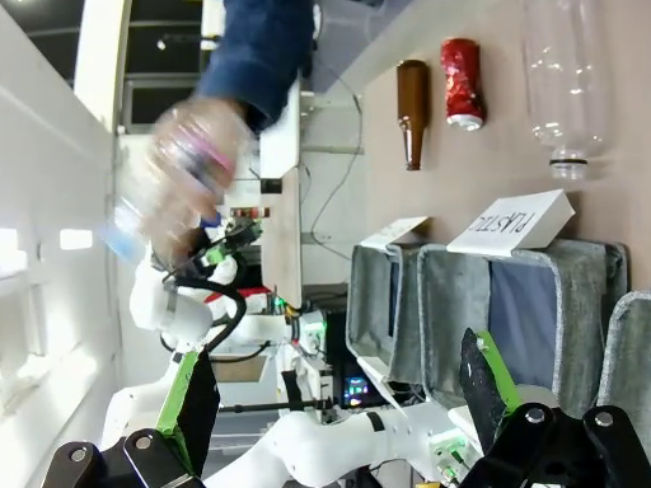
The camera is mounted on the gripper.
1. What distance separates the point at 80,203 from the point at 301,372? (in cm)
roughly 337.8cm
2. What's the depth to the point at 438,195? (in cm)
roughly 76.8cm
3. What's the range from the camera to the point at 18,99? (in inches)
roughly 104.6in
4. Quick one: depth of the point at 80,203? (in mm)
roughly 4262mm
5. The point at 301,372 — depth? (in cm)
roughly 209.0cm
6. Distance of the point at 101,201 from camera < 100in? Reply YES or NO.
NO
